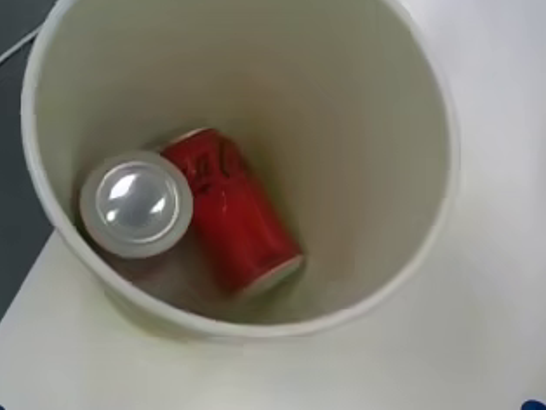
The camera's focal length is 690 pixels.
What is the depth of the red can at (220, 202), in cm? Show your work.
True size: about 12.6 cm
Endpoints: (180, 137), (271, 285)
Size in pixels = sqrt((271 - 180)^2 + (285 - 137)^2) = 174 px
Distance = focal length * true size / size in pixels = 690 * 12.6 / 174 = 50.0 cm
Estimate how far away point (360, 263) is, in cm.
39.1
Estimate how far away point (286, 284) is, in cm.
49.5
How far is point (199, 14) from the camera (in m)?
0.39
